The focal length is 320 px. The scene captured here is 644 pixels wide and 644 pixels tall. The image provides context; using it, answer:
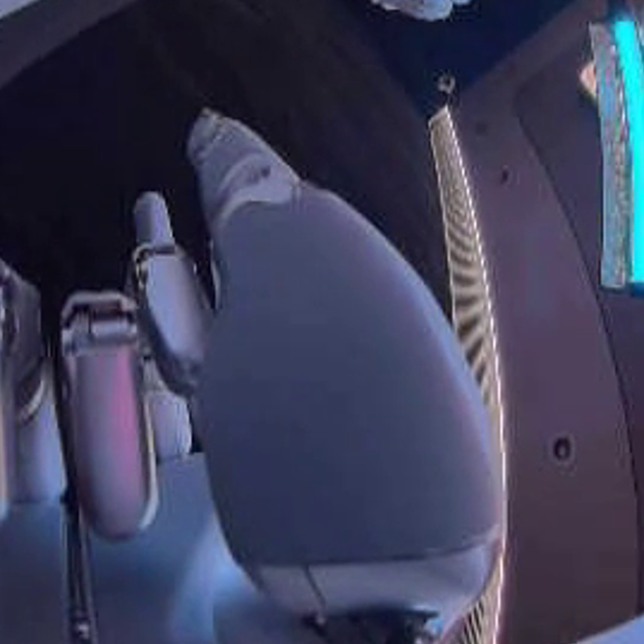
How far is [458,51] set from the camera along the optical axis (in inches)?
97.75

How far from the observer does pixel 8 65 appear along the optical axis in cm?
15.2

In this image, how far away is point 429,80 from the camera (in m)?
2.568

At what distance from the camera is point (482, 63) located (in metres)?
2.555

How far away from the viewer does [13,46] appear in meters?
0.143

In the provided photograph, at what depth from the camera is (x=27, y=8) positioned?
5.19 inches
